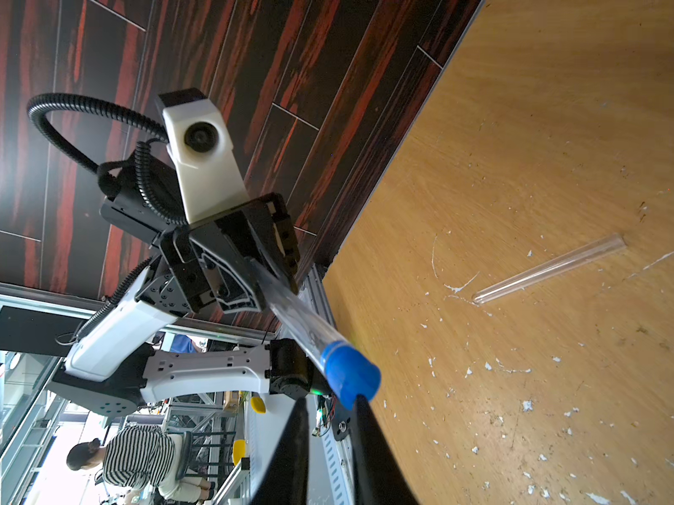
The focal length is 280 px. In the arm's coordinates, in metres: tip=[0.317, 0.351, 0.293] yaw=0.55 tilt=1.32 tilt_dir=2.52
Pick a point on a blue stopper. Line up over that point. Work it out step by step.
Blue stopper: at (353, 374)
Spot straight below the gripper: (634, 449)
Gap right in the picture ≈ -0.003 m
Gap up in the picture ≈ 0.015 m
Picture right, in the arm's axes = (cos(yaw), sin(yaw)) = (cos(0.55), sin(0.55)) = (0.853, 0.523)
Picture up, in the arm's axes = (-sin(yaw), cos(yaw)) = (-0.523, 0.853)
Move = gap right * picture right + gap up * picture up = -0.003 * (0.853, 0.523) + 0.015 * (-0.523, 0.853) = (-0.010, 0.011) m
Goal = tip + move = (0.317, 0.351) + (-0.010, 0.011) = (0.307, 0.362) m
Distance to move = sqrt((-0.010)^2 + 0.011^2) = 0.015 m
Lined up already (within 0.02 m)? 0.015 < 0.02, so yes
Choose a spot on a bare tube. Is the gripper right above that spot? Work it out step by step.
Bare tube: at (611, 244)
Spot straight below the gripper: (634, 449)
Gap right in the picture ≈ 0.059 m (as if seen from straight overhead; perspective puts the point's pixel left of the landing spot)
Gap up in the picture ≈ 0.147 m
Picture right, in the arm's axes = (cos(yaw), sin(yaw)) = (cos(0.55), sin(0.55)) = (0.853, 0.523)
Picture up, in the arm's axes = (-sin(yaw), cos(yaw)) = (-0.523, 0.853)
Move = gap right * picture right + gap up * picture up = 0.059 * (0.853, 0.523) + 0.147 * (-0.523, 0.853) = (-0.027, 0.156) m
Goal = tip + move = (0.317, 0.351) + (-0.027, 0.156) = (0.290, 0.507) m
Distance to move = sqrt((-0.027)^2 + 0.156^2) = 0.158 m
Lined up (within 0.02 m)? 0.158 >= 0.02, so no
